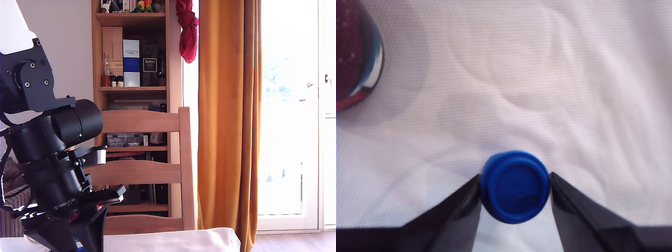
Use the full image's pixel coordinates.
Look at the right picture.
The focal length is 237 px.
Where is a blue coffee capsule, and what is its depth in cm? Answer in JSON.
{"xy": [514, 186], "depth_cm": 10.8}
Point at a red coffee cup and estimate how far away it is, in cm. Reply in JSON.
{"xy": [355, 52], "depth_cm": 9.9}
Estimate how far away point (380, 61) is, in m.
0.14
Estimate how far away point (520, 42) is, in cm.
16.8
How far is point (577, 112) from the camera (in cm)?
18.3
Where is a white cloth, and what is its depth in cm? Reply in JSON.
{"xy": [556, 78], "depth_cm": 17.7}
